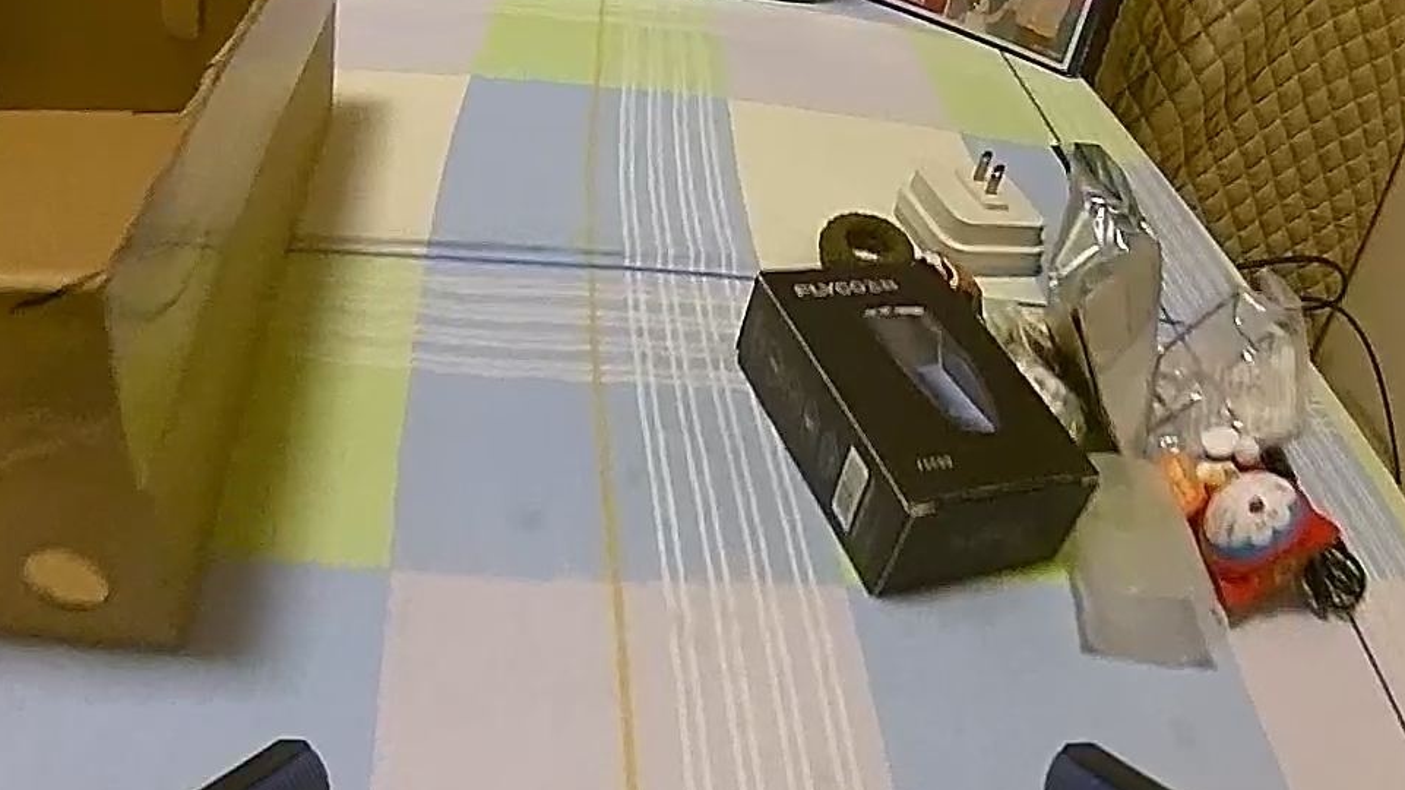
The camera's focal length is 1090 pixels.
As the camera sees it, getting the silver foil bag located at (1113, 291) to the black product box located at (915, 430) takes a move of 90 mm left, 57 mm down and 43 mm back.
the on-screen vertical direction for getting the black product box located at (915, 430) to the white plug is up
